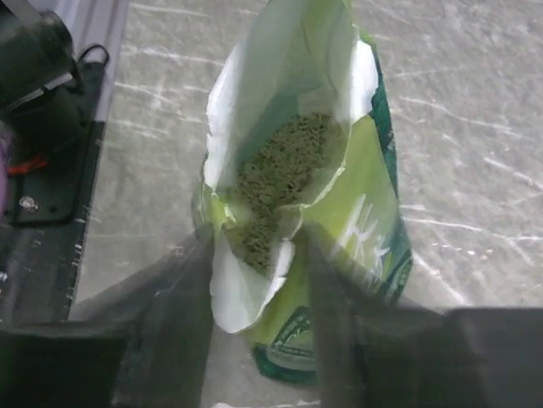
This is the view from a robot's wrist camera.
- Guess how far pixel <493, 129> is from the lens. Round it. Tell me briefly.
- It's roughly 44 centimetres from the lens.
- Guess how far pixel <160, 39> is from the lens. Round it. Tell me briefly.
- It's roughly 53 centimetres from the lens.
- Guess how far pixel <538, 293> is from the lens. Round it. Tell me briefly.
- It's roughly 35 centimetres from the lens.
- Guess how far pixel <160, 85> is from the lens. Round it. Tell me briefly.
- It's roughly 48 centimetres from the lens.
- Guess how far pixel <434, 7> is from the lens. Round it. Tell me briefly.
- It's roughly 54 centimetres from the lens.
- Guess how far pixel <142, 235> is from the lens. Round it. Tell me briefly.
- It's roughly 39 centimetres from the lens.
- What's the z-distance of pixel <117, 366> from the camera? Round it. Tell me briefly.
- Looks like 6 centimetres.
